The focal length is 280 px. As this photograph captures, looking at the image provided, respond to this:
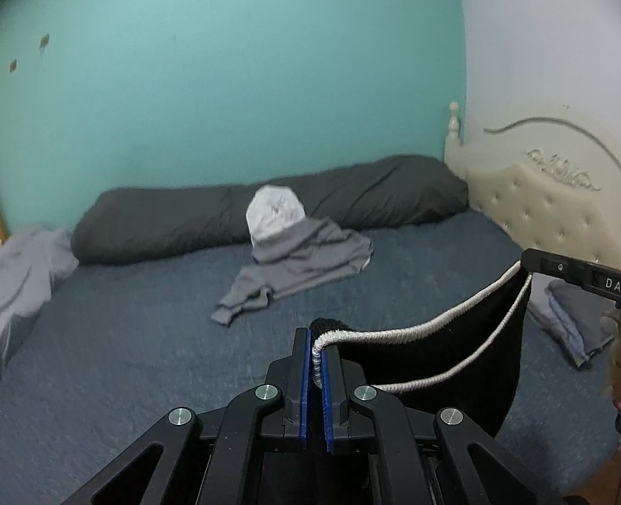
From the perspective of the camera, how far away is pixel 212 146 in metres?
1.160

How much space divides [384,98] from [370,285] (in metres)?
0.941

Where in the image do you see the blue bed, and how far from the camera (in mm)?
(130, 361), 578 mm

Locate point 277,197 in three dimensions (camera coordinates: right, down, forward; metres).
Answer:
(-0.131, -0.217, 1.097)

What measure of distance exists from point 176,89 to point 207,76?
5.84 inches

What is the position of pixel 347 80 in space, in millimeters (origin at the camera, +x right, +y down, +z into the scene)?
(168, -806, 1135)

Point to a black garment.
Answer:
(449,375)

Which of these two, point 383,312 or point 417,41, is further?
point 417,41

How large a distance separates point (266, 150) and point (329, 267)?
2.147 feet

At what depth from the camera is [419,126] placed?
130.2 centimetres

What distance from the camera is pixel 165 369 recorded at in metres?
0.575

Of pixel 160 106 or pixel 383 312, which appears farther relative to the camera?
pixel 160 106

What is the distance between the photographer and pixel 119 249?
91.2cm

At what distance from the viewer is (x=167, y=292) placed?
2.726ft

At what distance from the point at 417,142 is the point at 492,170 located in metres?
0.436

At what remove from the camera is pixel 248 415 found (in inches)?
2.57

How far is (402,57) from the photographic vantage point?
1.105 meters

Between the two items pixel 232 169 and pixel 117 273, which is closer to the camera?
pixel 117 273

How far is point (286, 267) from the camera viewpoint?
0.926 m
